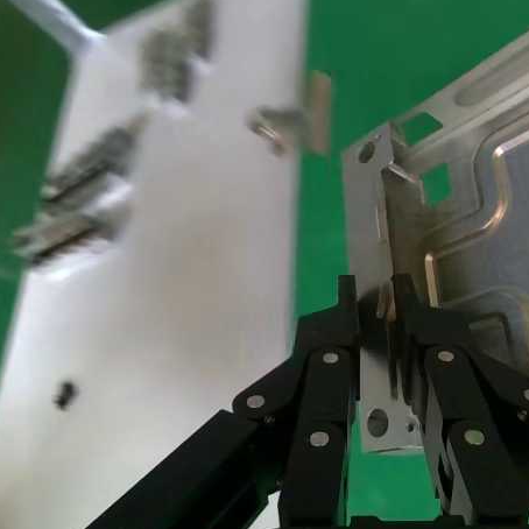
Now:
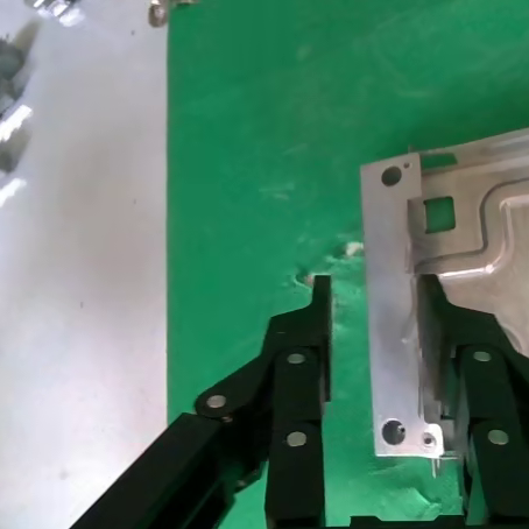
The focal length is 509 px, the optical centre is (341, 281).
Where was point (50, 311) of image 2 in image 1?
[139, 369]
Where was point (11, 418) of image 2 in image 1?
[92, 462]
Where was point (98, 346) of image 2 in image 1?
[182, 406]
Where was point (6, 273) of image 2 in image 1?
[99, 329]
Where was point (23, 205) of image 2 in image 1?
[121, 268]
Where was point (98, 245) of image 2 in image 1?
[189, 316]
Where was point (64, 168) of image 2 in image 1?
[162, 243]
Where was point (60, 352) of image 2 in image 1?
[145, 407]
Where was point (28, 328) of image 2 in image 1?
[116, 381]
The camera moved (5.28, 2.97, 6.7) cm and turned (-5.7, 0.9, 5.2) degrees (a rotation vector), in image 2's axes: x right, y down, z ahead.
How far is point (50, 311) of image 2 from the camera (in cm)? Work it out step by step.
Same point in image 1: (139, 369)
Lens distortion: small
Without the rotation = (139, 369) rotated by (5.7, -0.9, -5.2) degrees = (139, 336)
Disparity in x = 139 − 50 = 89 px
Pixels from centre = 139 − 341 = -202 px
Depth = (focal length × move right − pixels from centre × move ahead) / disparity = (509 × 5.28 − (-202) × 6.7) / 89 = (2687.52 − (-1353.4)) / 89 = 4040.92 / 89 = 45.4 cm
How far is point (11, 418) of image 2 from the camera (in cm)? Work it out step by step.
Same point in image 1: (92, 462)
Lens distortion: small
Without the rotation = (92, 462) rotated by (5.7, -0.9, -5.2) degrees = (105, 429)
Disparity in x = 105 − 11 = 94 px
Pixels from centre = 105 − 341 = -236 px
Depth = (focal length × move right − pixels from centre × move ahead) / disparity = (509 × 5.28 − (-236) × 6.7) / 94 = (2687.52 − (-1581.2)) / 94 = 4268.72 / 94 = 45.4 cm
